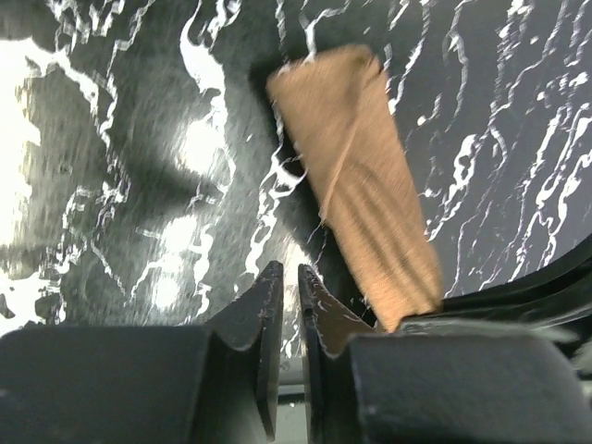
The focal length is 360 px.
TCP lateral offset to the cloth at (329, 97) (centimeters; use signs: + is right) = 2
the cloth approach-axis distance ahead of gripper (centimeters) = 10
